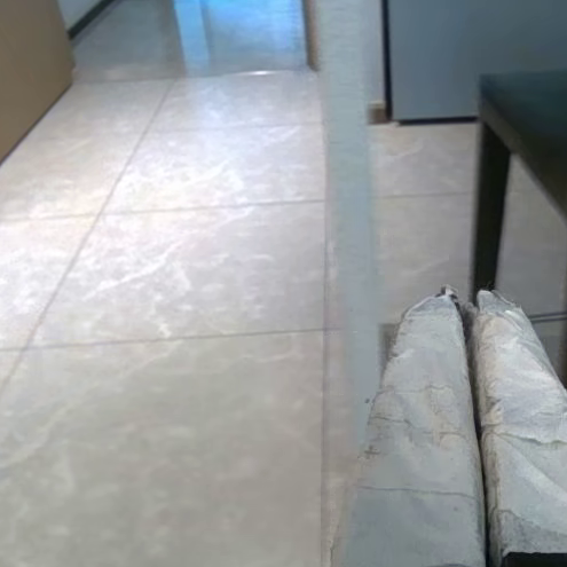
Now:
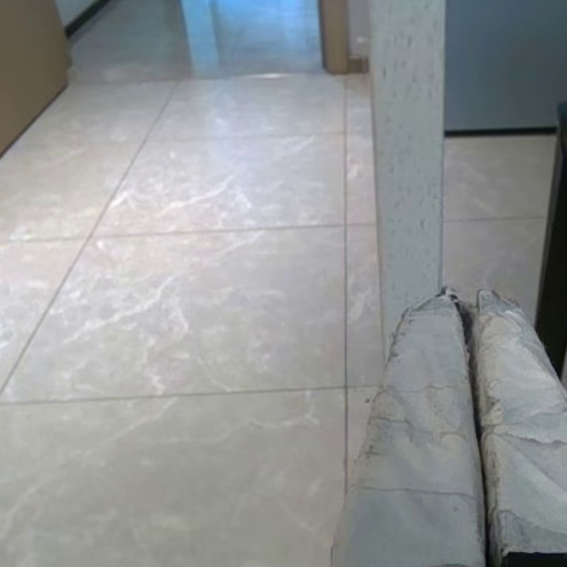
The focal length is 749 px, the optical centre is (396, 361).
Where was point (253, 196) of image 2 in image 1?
[245, 177]
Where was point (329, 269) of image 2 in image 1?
[312, 237]
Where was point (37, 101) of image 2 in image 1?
[45, 98]
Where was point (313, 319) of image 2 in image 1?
[298, 277]
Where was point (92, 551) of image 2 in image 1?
[115, 454]
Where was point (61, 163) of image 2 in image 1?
[70, 152]
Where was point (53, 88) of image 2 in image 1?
[59, 87]
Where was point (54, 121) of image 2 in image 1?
[61, 116]
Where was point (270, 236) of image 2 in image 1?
[260, 211]
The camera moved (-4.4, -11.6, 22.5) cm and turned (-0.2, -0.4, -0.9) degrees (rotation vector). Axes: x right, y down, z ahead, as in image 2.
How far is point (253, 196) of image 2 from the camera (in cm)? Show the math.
In image 1: (245, 177)
Lens distortion: small
Without the rotation = (245, 177) rotated by (0.2, 0.4, 0.9) degrees = (253, 172)
Disparity in y = 172 - 196 = -24 px
Pixels from centre = 172 - 361 = -189 px
Depth = (focal length * move down - pixels from centre * move ahead) / disparity = (749 * (-11.6) - (-189) * 22.5) / (-24) = (-8688.4 - (-4252.5)) / (-24) = -4435.9 / (-24) = 184.8 cm
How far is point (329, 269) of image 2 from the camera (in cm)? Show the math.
In image 1: (312, 237)
Lens distortion: small
Without the rotation = (312, 237) rotated by (0.2, 0.4, 0.9) degrees = (319, 233)
Disparity in y = 233 - 269 = -36 px
Pixels from centre = 233 - 361 = -128 px
Depth = (focal length * move down - pixels from centre * move ahead) / disparity = (749 * (-11.6) - (-128) * 22.5) / (-36) = (-8688.4 - (-2880)) / (-36) = -5808.4 / (-36) = 161.3 cm
